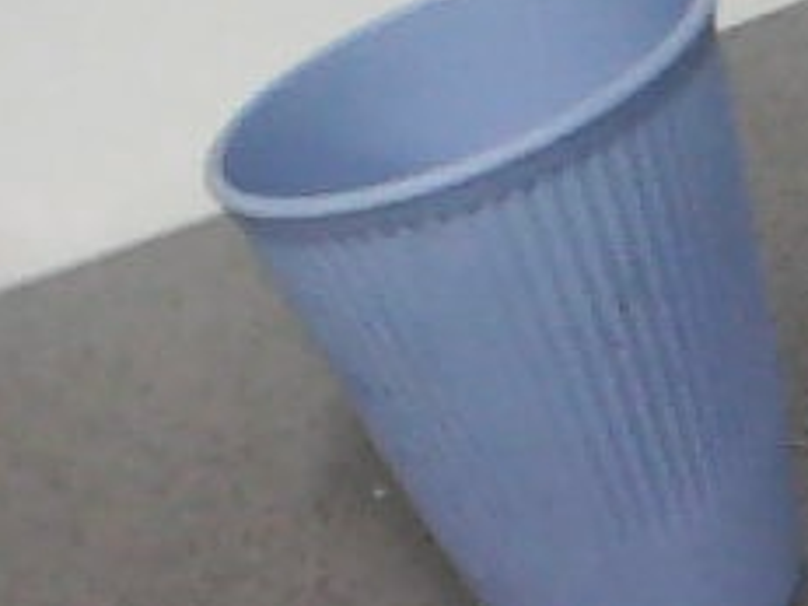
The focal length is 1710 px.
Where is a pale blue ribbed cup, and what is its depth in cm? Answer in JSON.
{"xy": [491, 194], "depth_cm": 23.0}
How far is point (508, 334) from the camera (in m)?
0.244
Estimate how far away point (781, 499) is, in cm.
28.7
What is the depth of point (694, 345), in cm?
25.5
